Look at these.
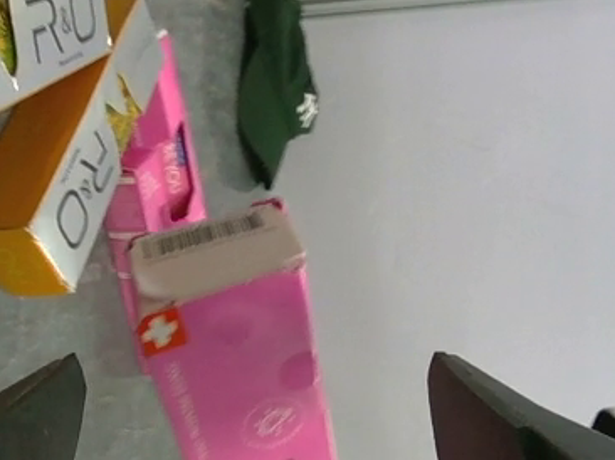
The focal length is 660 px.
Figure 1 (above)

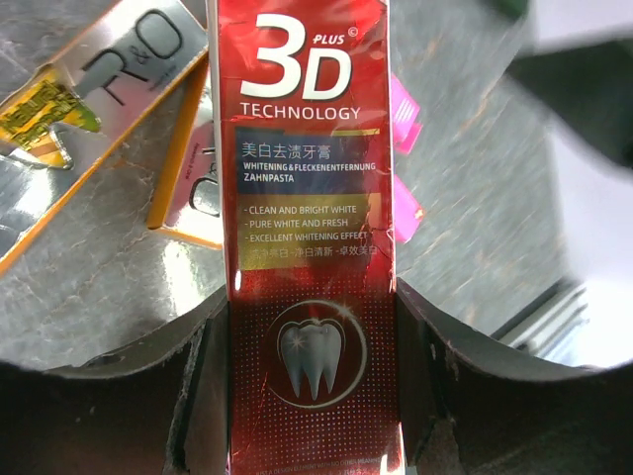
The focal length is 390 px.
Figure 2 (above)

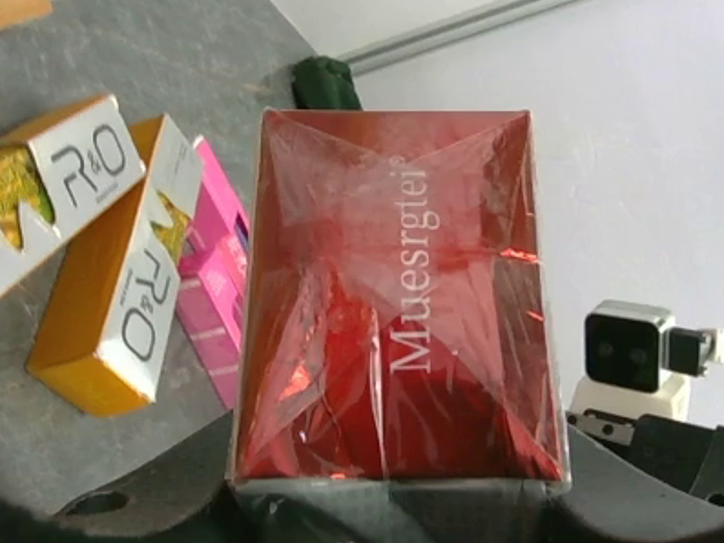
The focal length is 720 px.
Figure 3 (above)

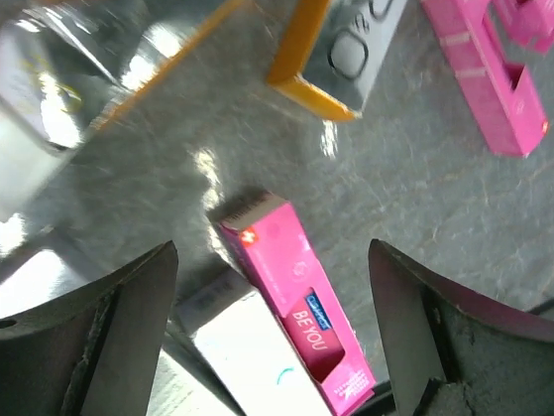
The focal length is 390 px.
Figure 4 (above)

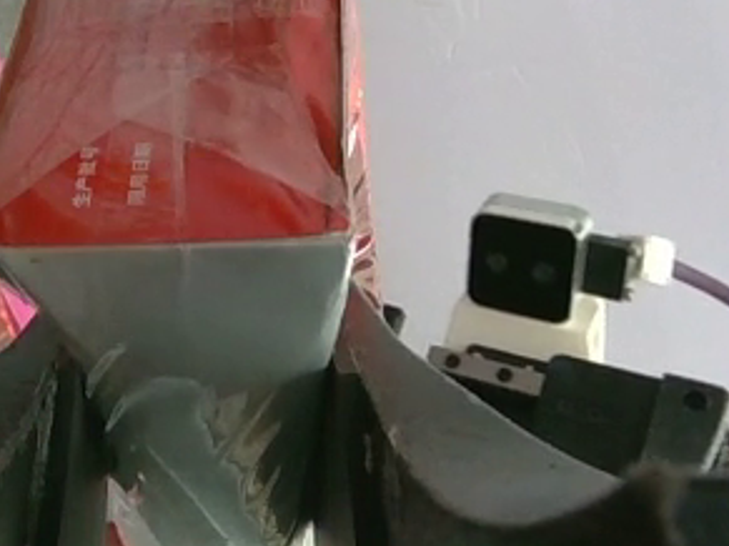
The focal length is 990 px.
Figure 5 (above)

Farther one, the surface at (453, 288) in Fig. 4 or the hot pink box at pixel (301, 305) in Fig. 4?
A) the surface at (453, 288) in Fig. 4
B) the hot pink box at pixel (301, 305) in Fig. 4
B)
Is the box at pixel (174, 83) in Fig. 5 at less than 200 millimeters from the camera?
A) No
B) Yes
B)
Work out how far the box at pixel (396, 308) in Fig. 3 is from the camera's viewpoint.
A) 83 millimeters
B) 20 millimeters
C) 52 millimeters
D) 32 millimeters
A)
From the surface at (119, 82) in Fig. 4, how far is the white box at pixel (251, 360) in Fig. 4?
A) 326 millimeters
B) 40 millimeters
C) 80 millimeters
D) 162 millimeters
D)
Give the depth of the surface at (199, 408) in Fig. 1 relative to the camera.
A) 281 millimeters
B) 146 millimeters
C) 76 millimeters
B)
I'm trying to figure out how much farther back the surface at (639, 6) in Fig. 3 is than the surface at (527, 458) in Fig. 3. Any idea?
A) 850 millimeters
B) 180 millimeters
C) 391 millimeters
A)
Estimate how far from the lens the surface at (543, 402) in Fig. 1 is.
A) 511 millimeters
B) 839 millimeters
B)
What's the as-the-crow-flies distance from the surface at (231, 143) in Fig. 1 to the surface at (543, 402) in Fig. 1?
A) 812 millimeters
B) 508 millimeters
B)
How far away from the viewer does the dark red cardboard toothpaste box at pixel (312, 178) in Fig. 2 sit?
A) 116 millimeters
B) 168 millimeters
A)
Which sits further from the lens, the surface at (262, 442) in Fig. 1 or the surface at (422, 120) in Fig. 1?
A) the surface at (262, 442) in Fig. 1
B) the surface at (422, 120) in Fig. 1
B)
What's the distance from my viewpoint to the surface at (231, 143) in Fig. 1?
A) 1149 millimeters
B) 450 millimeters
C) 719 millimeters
C)
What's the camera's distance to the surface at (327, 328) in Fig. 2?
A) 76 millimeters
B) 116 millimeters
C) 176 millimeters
B)
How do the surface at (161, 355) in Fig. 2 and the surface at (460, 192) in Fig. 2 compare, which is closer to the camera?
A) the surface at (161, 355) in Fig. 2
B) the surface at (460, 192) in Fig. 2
A)
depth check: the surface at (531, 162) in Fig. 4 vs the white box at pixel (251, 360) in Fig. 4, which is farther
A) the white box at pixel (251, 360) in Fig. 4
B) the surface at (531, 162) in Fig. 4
B)
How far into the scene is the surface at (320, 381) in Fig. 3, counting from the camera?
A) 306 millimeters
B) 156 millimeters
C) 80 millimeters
C)
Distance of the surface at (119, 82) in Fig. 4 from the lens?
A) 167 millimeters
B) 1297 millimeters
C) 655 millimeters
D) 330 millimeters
A)
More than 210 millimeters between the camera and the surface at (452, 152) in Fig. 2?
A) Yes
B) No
A)
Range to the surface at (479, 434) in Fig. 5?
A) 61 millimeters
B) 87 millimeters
B)
